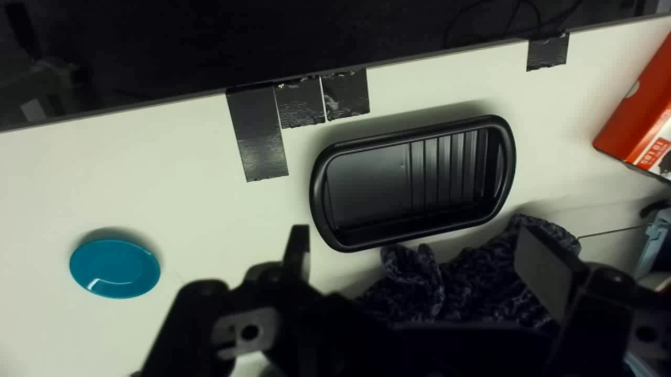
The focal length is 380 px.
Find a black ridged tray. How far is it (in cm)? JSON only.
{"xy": [414, 183], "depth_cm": 49.1}
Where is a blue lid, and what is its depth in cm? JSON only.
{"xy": [115, 268], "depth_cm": 47.1}
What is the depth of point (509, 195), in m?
0.534
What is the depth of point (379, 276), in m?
0.563
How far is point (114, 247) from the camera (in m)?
0.456
